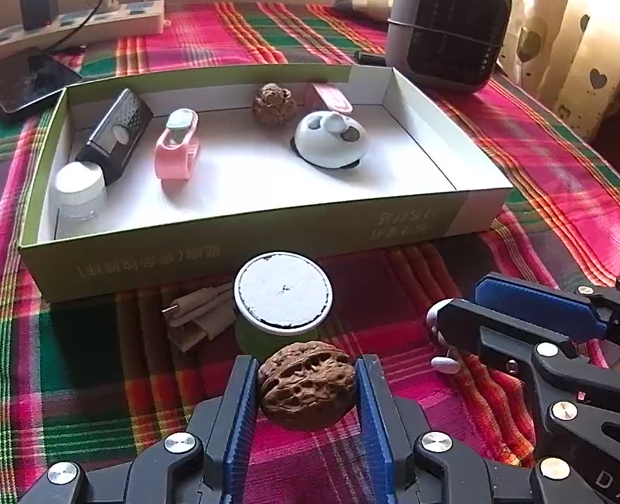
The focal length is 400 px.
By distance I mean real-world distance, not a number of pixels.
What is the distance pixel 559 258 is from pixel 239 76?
0.245 m

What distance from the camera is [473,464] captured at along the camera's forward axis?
6.8cm

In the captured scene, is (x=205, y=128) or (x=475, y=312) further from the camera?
(x=205, y=128)

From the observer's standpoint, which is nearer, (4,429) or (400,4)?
(4,429)

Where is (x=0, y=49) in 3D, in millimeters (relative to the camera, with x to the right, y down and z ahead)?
(-341, -230, 295)

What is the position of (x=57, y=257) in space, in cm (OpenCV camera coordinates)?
(-9.5, 0.1, 12.8)

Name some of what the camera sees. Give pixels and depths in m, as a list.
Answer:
- small white jar (80, 191): 0.165 m
- open box (243, 241): 0.158 m
- power strip (60, 27): 0.319 m
- pink clip (177, 144): 0.198 m
- walnut (305, 390): 0.105 m
- black grater-like gadget (117, 135): 0.195 m

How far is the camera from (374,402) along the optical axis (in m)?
0.094

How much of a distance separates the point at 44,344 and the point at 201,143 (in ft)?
0.495

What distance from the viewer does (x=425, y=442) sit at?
76 mm

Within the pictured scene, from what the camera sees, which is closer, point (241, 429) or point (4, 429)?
point (241, 429)

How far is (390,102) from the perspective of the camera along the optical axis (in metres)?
0.295

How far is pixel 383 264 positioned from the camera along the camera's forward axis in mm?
193

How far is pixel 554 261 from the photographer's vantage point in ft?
0.726

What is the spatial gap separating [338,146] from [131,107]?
128mm

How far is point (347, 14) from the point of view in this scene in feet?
1.661

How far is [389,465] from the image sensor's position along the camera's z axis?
2.82 inches

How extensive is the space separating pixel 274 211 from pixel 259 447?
0.289 feet
